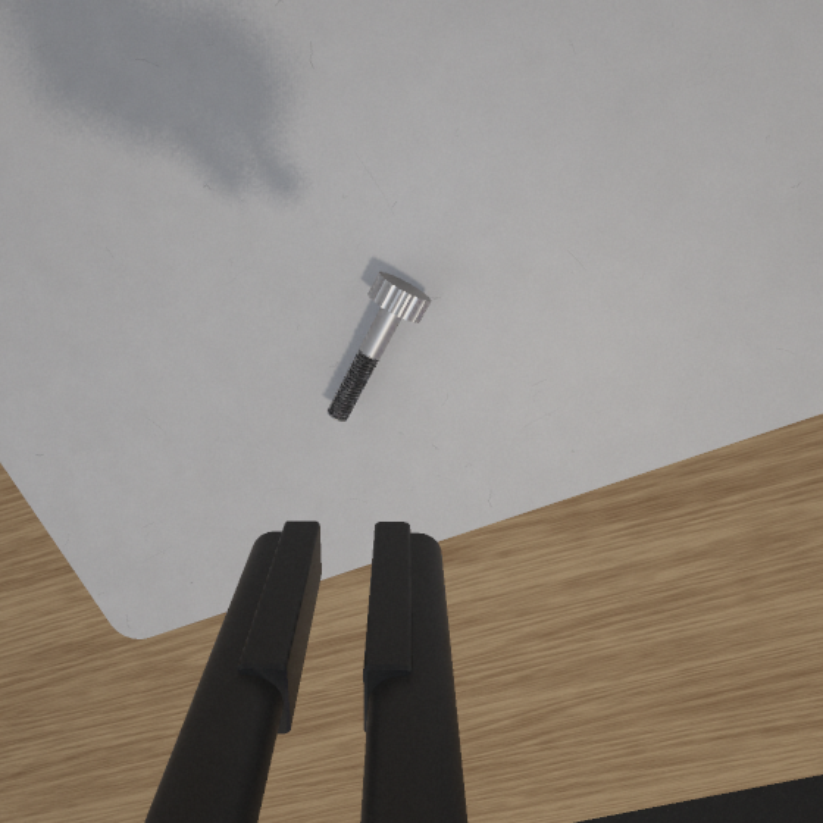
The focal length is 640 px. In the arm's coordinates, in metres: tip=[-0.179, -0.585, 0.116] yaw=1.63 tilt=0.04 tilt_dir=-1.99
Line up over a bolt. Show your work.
Bolt: at (394, 307)
Spot straight below the gripper: (395, 328)
Offset right in the picture ≈ 0.000 m
Offset up in the picture ≈ 0.012 m
Picture right, in the arm's axes = (cos(yaw), sin(yaw)) = (cos(1.63), sin(1.63)) = (-0.059, 0.998)
Picture up, in the arm's axes = (-sin(yaw), cos(yaw)) = (-0.998, -0.059)
Move = offset right * picture right + offset up * picture up = 0.000 * (-0.059, 0.998) + 0.012 * (-0.998, -0.059) = (-0.012, -0.001) m
New position = tip + move = (-0.179, -0.585) + (-0.012, -0.001) = (-0.191, -0.586) m
Length of the move = sqrt((-0.012)^2 + (-0.001)^2) = 0.012 m
Already lined up (within 0.02 m)? 0.012 < 0.02, so yes
